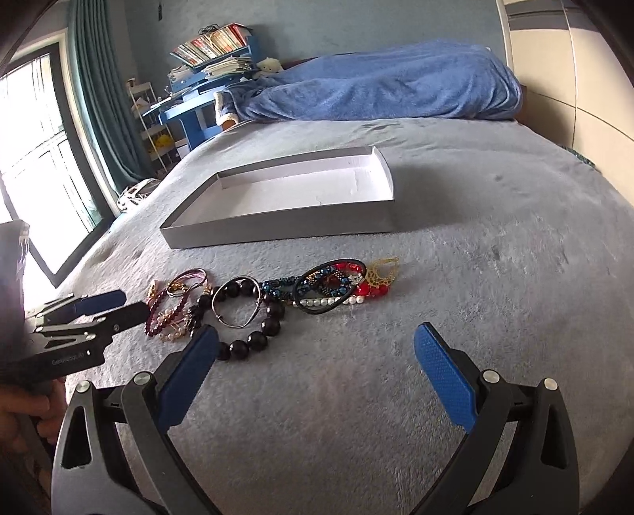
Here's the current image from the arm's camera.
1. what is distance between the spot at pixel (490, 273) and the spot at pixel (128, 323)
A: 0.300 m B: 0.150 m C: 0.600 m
A
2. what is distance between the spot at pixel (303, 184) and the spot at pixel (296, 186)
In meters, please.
0.012 m
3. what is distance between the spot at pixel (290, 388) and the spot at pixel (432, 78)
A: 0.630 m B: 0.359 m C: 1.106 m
C
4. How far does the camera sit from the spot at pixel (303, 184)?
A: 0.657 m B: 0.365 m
B
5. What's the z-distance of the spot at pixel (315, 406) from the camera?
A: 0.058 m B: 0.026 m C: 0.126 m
C
